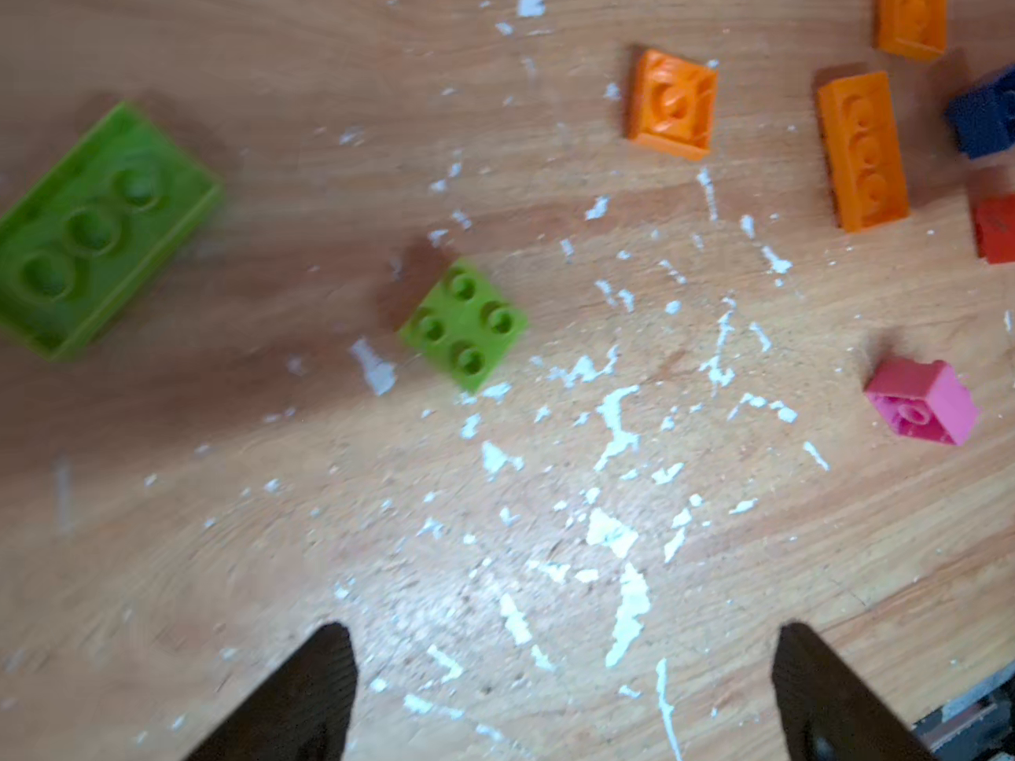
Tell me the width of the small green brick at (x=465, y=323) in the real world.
Approx. 3.2 cm.
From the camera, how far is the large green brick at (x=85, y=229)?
Approx. 15.0 cm.
